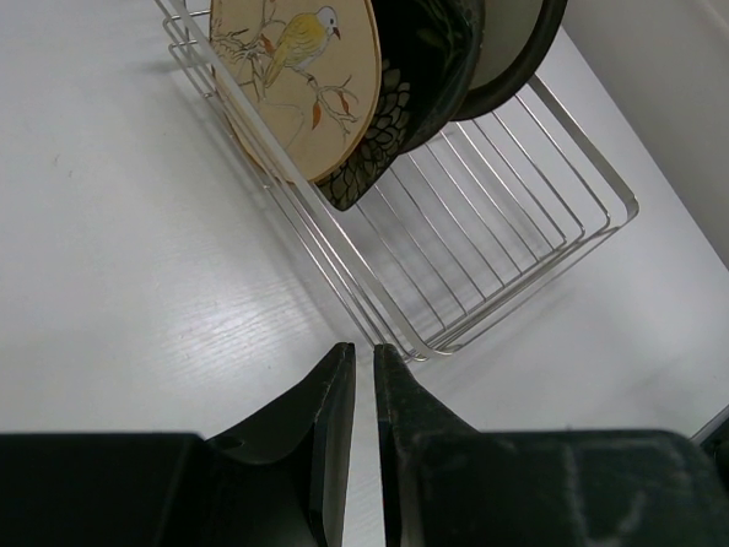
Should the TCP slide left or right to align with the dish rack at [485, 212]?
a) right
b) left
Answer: a
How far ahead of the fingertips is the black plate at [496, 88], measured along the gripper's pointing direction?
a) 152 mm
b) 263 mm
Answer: b
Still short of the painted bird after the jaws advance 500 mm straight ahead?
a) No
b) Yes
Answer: a
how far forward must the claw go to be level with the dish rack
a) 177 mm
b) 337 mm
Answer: b
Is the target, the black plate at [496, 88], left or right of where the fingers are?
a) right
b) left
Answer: a
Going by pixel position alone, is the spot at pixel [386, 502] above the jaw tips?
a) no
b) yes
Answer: a
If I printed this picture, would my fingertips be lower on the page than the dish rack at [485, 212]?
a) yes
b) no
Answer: a
